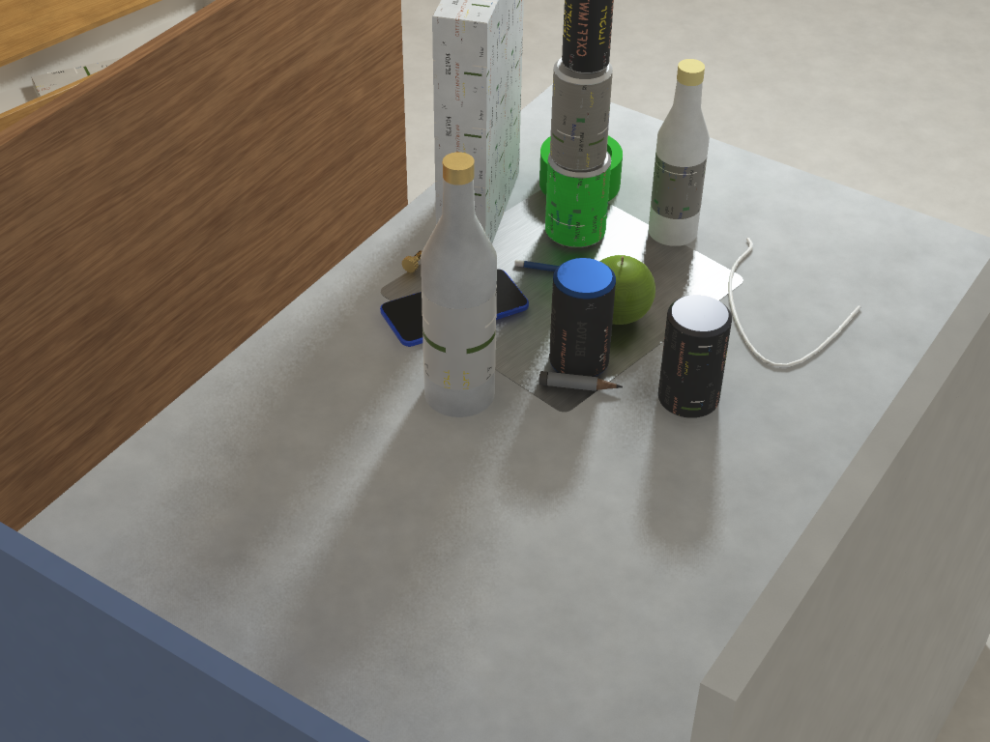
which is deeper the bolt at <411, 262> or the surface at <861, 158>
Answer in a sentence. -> In this photo, of the bolt at <411, 262> and the surface at <861, 158>, the more distant one is the surface at <861, 158>.
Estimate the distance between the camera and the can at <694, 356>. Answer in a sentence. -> The can at <694, 356> appears at a camera distance of 5.1 ft.
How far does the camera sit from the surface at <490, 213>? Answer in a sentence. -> The camera is separated from the surface at <490, 213> by 5.9 ft.
